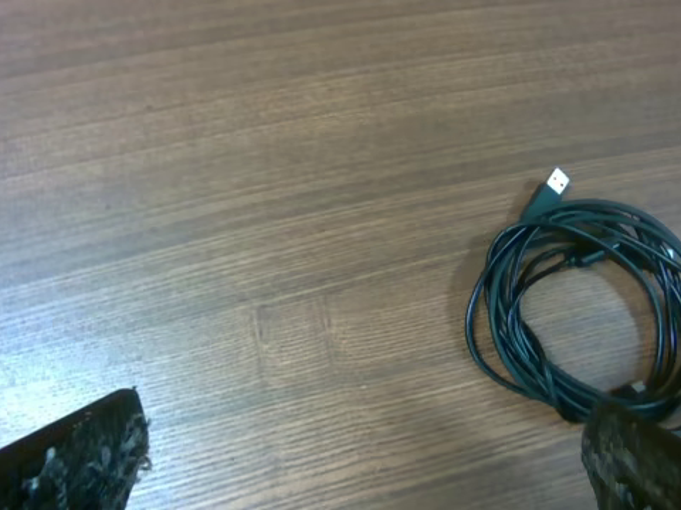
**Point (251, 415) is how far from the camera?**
Maybe 9.0 inches.

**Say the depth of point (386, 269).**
Looks like 10.0 inches.

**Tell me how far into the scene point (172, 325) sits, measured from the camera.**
It's roughly 9.6 inches from the lens.

